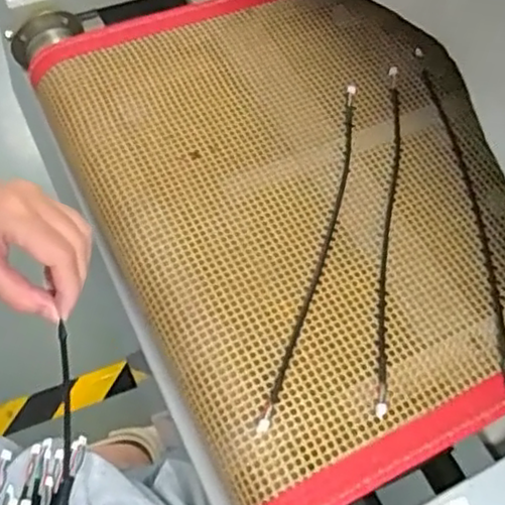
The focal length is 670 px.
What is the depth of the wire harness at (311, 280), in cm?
45.6
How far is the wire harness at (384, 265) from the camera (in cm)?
47.0
